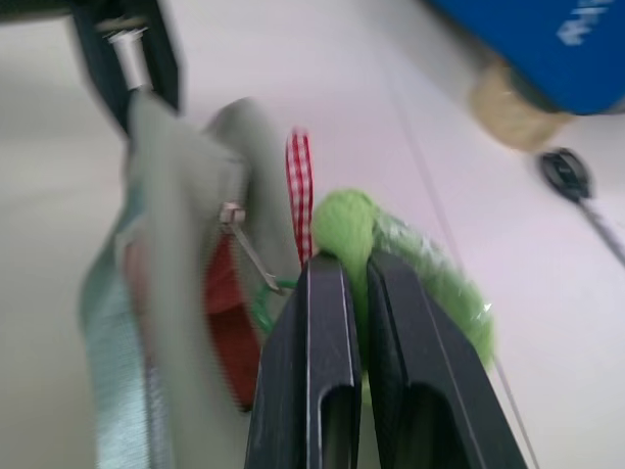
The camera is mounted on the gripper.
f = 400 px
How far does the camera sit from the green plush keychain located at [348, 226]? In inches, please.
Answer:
Roughly 3.3in from the viewpoint.
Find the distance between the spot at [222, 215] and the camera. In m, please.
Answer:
Looks like 0.126m.
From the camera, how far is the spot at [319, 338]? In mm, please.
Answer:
63mm.
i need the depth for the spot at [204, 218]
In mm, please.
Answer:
I'd say 125mm.
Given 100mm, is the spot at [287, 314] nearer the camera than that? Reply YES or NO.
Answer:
YES
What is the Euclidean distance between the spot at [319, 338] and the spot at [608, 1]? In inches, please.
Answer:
The distance is about 16.9in.
